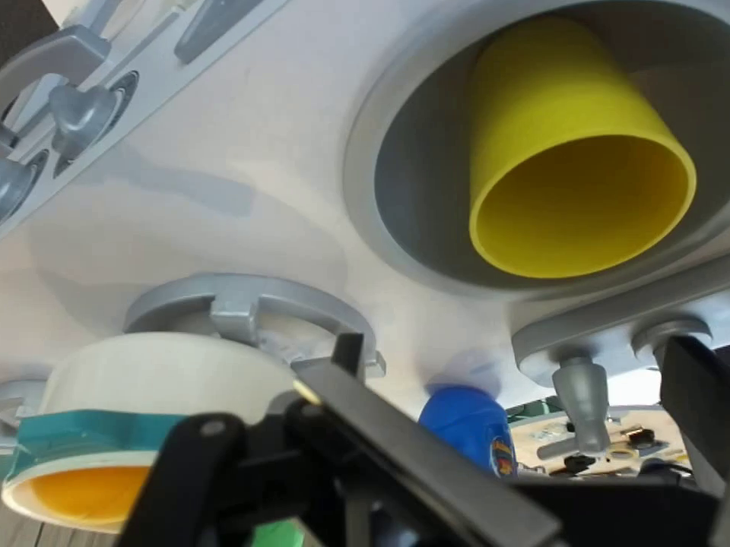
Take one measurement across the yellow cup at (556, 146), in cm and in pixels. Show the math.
True size ≈ 6.5 cm
Endpoints: (470, 146), (682, 146)
Size in the image = 682 − 470 = 212 px
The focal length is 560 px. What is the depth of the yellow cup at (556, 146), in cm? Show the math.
Depth = focal length × true size / size in the image = 560 × 6.5 / 212 = 17.2 cm
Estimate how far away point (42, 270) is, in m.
0.244
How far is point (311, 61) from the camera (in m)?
0.166
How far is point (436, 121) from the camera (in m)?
0.186
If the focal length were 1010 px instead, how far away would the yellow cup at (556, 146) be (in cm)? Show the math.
Depth = focal length × true size / size in the image = 1010 × 6.5 / 212 = 31.0 cm
